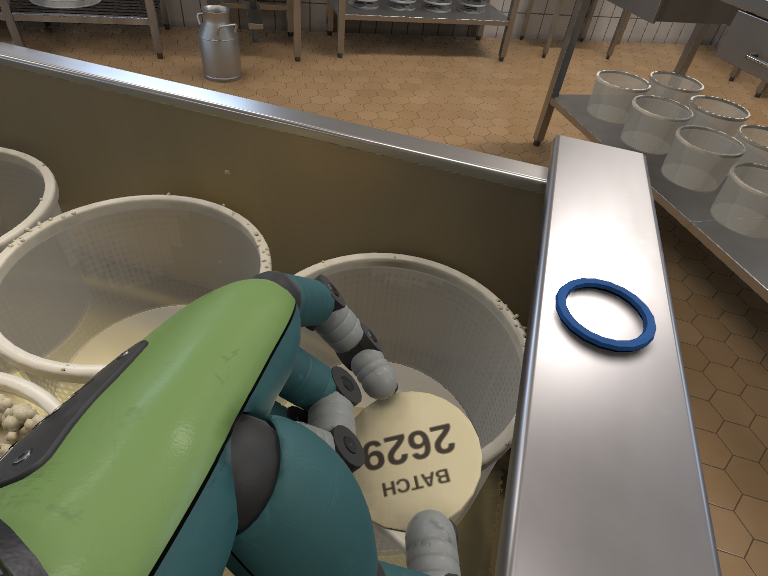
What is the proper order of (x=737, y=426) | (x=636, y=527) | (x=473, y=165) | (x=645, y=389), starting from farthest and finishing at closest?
(x=737, y=426) → (x=473, y=165) → (x=645, y=389) → (x=636, y=527)

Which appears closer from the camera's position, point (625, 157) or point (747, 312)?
point (625, 157)

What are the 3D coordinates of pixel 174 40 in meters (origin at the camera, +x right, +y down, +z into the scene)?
(-1.282, -1.514, 3.060)

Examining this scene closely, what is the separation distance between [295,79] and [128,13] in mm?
944

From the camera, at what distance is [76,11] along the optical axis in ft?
8.665

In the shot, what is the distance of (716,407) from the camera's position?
1386mm

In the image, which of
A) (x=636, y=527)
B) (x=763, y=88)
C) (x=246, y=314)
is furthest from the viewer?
(x=763, y=88)

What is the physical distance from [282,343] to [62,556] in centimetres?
6.1

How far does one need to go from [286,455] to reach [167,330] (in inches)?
1.58

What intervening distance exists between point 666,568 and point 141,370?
0.625ft

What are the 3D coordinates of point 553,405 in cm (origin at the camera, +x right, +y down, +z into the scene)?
(7.7, 5.3, 22.8)

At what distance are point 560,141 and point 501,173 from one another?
0.067 metres

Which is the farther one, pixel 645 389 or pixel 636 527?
pixel 645 389

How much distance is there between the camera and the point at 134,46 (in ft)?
9.594

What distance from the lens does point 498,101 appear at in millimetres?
2854

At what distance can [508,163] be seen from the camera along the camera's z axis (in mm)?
424

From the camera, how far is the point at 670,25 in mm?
4018

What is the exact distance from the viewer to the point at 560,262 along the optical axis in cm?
30.7

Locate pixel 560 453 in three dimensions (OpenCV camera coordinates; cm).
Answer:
(7.4, 6.9, 21.0)

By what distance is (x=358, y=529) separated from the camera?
104mm

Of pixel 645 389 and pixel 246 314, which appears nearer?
pixel 246 314

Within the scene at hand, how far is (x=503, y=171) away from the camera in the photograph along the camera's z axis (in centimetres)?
41.5

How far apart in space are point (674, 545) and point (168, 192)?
52.9 cm
